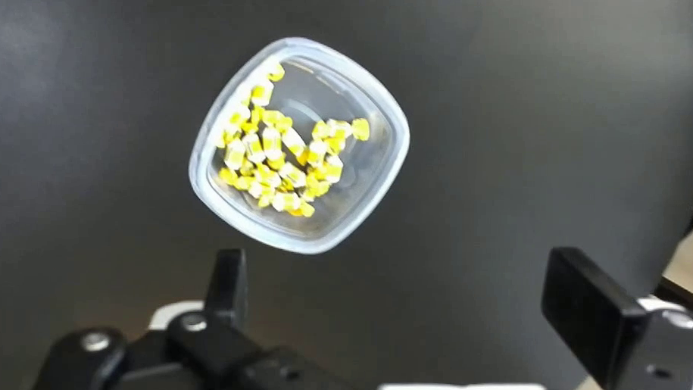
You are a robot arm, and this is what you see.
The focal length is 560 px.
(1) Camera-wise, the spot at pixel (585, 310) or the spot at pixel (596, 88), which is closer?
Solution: spot at pixel (585, 310)
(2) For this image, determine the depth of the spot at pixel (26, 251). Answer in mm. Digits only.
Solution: 485
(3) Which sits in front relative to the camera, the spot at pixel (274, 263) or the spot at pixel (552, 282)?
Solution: spot at pixel (552, 282)
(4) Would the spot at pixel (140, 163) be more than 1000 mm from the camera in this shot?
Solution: No.
